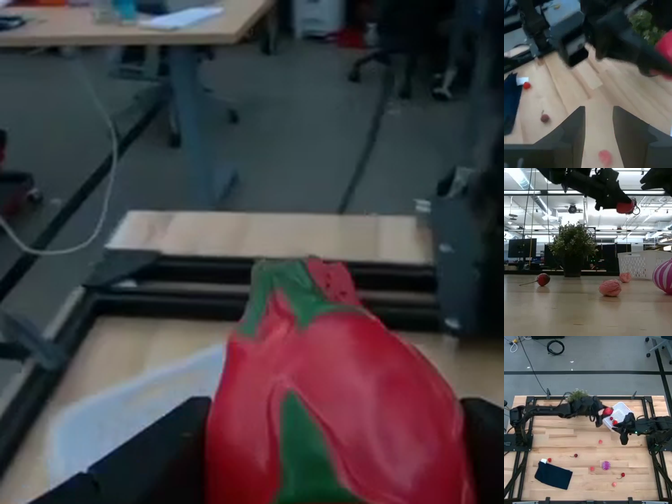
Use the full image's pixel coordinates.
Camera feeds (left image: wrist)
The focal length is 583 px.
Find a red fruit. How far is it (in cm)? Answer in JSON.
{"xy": [338, 470], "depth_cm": 8.2}
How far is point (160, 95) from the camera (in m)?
3.29
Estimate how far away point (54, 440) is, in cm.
42.3
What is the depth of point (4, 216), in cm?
237.9
